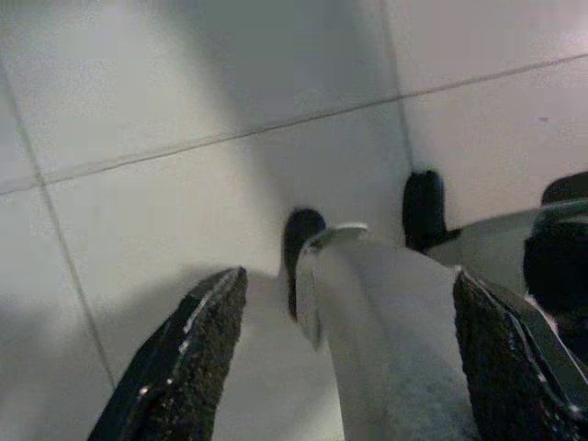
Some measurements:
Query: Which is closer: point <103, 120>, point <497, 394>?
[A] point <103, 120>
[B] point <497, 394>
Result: [B]
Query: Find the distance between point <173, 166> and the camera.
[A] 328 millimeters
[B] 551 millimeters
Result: [B]
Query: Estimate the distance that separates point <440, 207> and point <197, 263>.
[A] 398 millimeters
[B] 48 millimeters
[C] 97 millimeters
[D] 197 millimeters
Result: [A]
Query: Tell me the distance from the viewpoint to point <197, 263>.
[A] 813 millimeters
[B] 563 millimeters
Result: [B]
